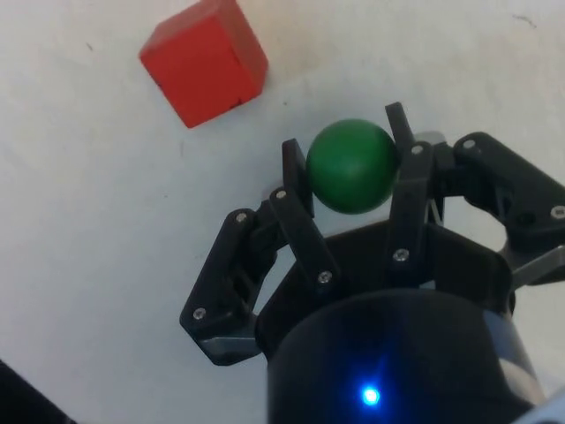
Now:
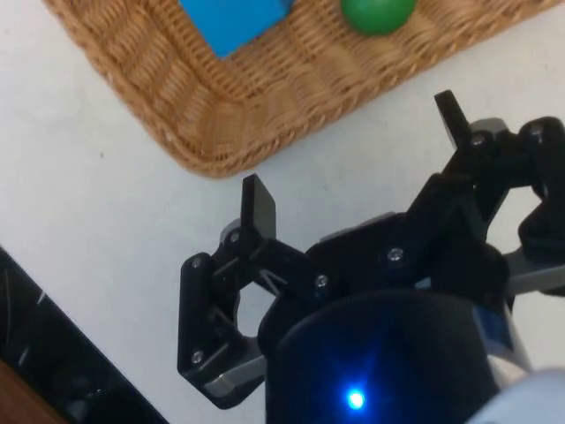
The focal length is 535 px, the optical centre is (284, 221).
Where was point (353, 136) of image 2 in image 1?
out of view
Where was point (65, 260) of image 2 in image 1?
out of view
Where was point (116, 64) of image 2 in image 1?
out of view
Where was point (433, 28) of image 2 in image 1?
out of view
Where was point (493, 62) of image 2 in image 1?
out of view
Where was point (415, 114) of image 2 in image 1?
out of view
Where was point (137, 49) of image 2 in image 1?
out of view
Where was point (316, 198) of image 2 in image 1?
out of view
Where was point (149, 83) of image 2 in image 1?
out of view
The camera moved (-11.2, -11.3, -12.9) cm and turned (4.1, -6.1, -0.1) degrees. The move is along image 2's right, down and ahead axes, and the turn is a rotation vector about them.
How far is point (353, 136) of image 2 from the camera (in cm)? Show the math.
Same point in image 1: out of view, so can't triangulate
Estimated depth ≈ 41.2 cm
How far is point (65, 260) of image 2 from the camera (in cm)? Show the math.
Same point in image 1: out of view, so can't triangulate
Estimated depth ≈ 53.2 cm
